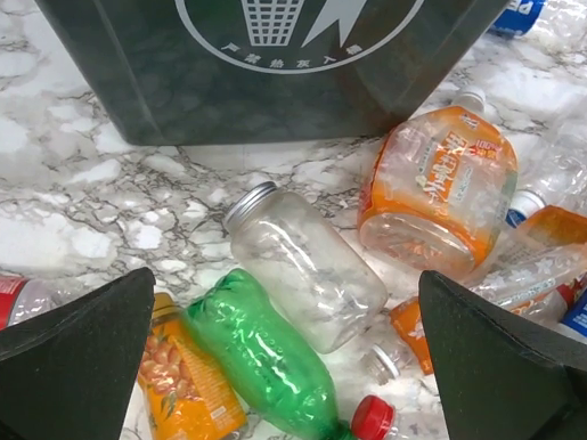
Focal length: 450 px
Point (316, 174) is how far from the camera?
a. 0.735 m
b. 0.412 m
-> b.
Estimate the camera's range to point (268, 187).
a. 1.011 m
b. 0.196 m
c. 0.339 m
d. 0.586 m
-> c.
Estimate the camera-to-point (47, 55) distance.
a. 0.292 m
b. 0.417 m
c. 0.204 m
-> b.
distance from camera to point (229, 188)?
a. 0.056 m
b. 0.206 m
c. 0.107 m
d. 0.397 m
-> d.
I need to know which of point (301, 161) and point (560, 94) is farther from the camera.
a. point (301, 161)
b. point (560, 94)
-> b.
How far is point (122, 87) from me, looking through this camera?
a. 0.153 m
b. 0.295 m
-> b.
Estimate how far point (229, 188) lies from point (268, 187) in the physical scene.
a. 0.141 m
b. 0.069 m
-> b.
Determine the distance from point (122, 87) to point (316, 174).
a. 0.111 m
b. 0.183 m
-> b.
